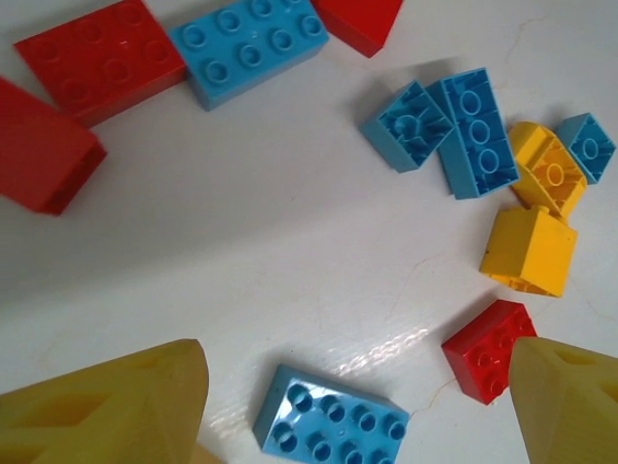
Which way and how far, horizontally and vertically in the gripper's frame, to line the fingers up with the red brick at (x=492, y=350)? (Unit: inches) Right by 2.8 in; down by 3.7 in
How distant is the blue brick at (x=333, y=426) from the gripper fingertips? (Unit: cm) 11.0 cm
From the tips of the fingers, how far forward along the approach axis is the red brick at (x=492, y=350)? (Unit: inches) 3.8 in
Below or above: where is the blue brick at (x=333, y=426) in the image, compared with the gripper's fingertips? Below
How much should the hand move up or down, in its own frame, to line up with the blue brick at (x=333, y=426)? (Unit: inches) Down by 3.8 in
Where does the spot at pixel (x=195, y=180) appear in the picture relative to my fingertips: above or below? Above
